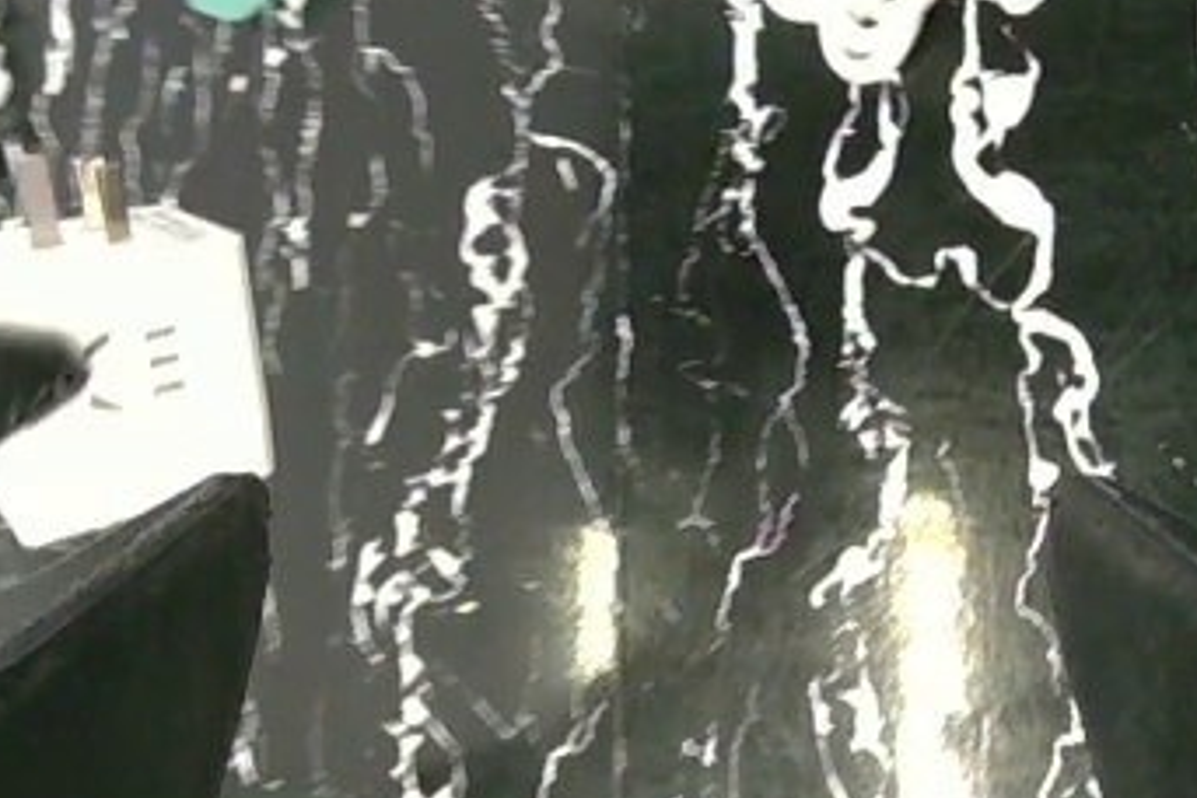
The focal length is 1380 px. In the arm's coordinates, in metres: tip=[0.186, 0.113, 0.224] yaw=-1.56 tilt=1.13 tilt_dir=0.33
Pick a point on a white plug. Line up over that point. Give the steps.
White plug: pixel (145, 285)
Where the gripper would land: (1160, 536)
Gap right in the picture ≈ -0.176 m
Gap up in the picture ≈ 0.056 m
Picture right, in the arm's axes = (cos(yaw), sin(yaw)) = (cos(-1.56), sin(-1.56)) = (0.011, -1.000)
Picture up, in the arm's axes = (-sin(yaw), cos(yaw)) = (1.000, 0.011)
Move = gap right × picture right + gap up × picture up = -0.176 × (0.011, -1.000) + 0.056 × (1.000, 0.011) = (0.054, 0.177) m
Goal = tip + move = (0.186, 0.113) + (0.054, 0.177) = (0.240, 0.290) m
Length of the move = √(0.054² + 0.177²) = 0.185 m
Lined up before the move (within 0.02 m)? 0.185 ≥ 0.02, so no
